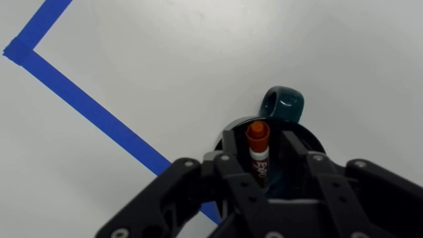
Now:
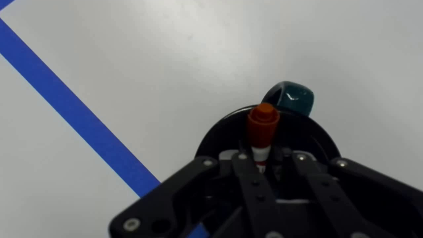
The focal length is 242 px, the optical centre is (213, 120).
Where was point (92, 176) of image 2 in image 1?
[131, 172]
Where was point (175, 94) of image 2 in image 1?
[188, 99]
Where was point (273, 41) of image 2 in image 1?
[271, 41]
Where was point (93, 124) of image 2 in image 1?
[125, 132]
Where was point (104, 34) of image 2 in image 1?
[122, 54]
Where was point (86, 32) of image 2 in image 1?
[107, 54]
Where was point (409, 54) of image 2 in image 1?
[404, 37]
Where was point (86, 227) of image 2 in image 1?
hidden
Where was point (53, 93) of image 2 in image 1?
[90, 110]
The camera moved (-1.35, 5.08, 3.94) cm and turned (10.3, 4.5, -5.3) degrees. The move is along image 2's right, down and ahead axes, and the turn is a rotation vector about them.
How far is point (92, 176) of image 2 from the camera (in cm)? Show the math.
In image 1: (131, 172)
Lens distortion: small
Without the rotation = (131, 172) rotated by (-10.3, -4.5, 5.3) degrees = (97, 213)
Parallax in y = 213 − 176 = 37 px
Pixels from centre = 213 − 120 = 93 px
Depth = (focal length × move down − pixels from centre × move ahead) / parallax = (242 × 5.08 − 93 × 3.94) / 37 = (1229.36 − 366.42) / 37 = 862.94 / 37 = 23.3 cm
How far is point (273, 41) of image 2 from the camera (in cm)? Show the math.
In image 1: (271, 41)
Lens distortion: small
Without the rotation = (271, 41) rotated by (-10.3, -4.5, 5.3) degrees = (254, 92)
Parallax in y = 92 − 41 = 51 px
Pixels from centre = 92 − 120 = -28 px
Depth = (focal length × move down − pixels from centre × move ahead) / parallax = (242 × 5.08 − (-28) × 3.94) / 51 = (1229.36 − (-110.32)) / 51 = 1339.68 / 51 = 26.3 cm
